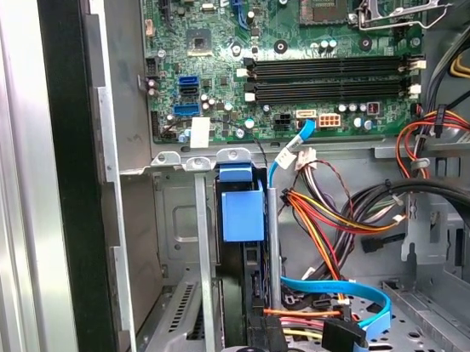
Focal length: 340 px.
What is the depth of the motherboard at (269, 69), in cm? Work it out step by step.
True span ≈ 23.8 cm
Edge pixels: (146, 69), (420, 69)
Apparent span = 420 - 146 = 274 px
Distance = focal length × true span / apparent span = 340 × 23.8 / 274 = 29.5 cm
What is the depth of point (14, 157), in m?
0.33
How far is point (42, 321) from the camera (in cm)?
35.5
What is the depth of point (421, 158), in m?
0.28
